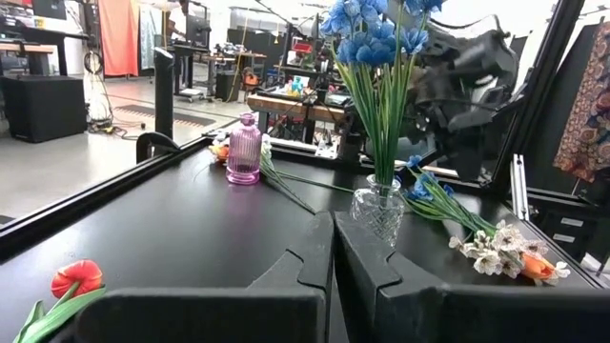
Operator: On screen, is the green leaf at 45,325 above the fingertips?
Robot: No.
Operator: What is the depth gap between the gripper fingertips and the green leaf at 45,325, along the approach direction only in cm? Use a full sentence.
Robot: Looking down the gripper's axis, the fingertips are behind the green leaf at 45,325 by 8.5 centimeters.
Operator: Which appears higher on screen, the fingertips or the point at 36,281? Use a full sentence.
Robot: The fingertips are higher in the frame.
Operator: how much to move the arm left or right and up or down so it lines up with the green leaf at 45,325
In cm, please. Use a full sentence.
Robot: The end effector points straight at the green leaf at 45,325 after shifting 21.3 centimeters to the left and 13.5 centimeters down.
